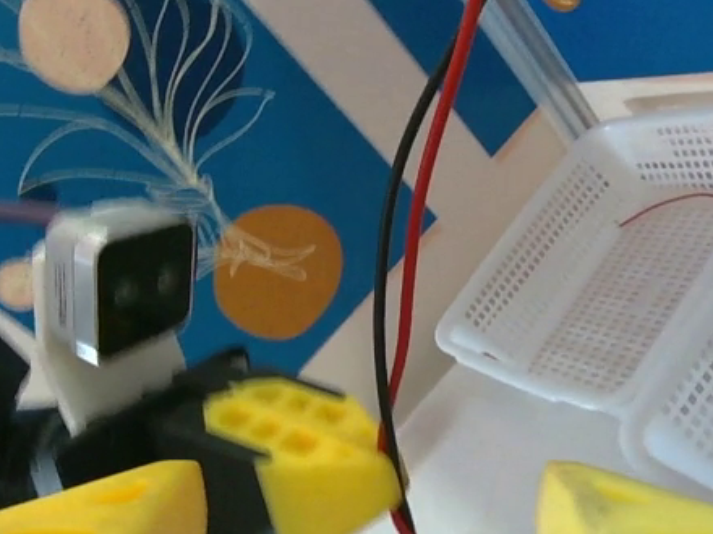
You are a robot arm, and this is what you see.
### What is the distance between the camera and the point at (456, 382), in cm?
78.2 cm.

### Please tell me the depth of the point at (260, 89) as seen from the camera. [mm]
706 mm.

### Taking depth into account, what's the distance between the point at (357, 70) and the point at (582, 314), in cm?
38.0 cm.

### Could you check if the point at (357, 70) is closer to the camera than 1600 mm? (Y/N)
Y.

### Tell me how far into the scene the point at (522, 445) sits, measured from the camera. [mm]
646 mm.

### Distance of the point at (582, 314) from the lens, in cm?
70.7 cm.

